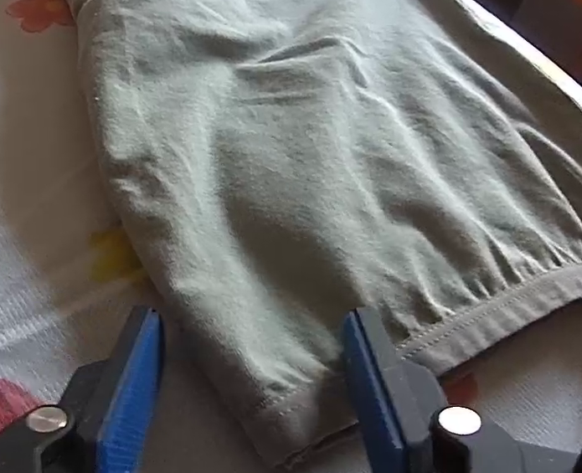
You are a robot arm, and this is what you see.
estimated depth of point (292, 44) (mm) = 197
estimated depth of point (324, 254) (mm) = 139
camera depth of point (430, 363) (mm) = 130
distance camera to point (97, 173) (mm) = 153
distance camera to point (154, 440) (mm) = 111
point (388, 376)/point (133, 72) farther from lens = point (133, 72)
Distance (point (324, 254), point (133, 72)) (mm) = 89
